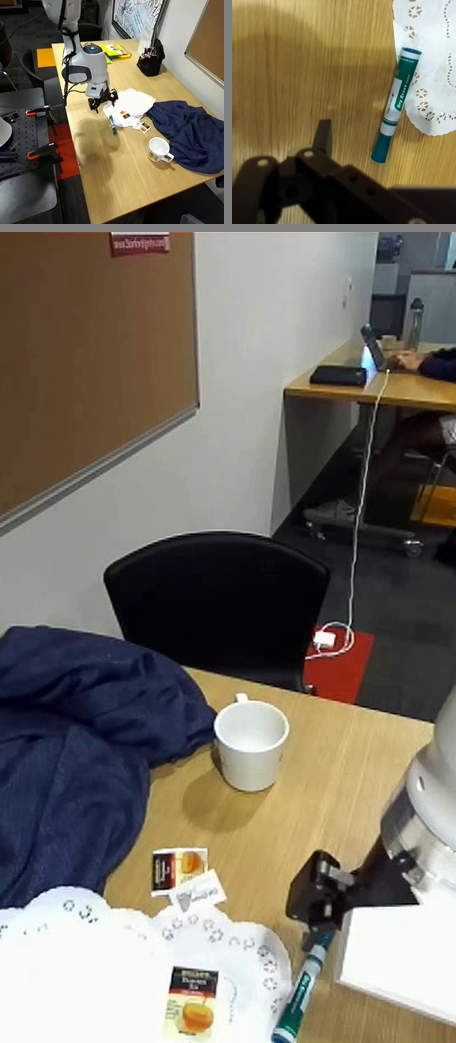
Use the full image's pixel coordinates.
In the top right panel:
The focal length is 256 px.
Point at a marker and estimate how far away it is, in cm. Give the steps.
Location: (397, 103)
Endpoints: (374, 161), (411, 48)
Apparent span = √((411 - 374)² + (161 - 48)²) = 119 px
Real span ≈ 12.5 cm
Depth = focal length × real span / apparent span = 256 × 12.5 / 119 = 26.9 cm
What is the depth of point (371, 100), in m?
0.272
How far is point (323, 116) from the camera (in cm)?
26.8
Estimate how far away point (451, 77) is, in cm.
27.6
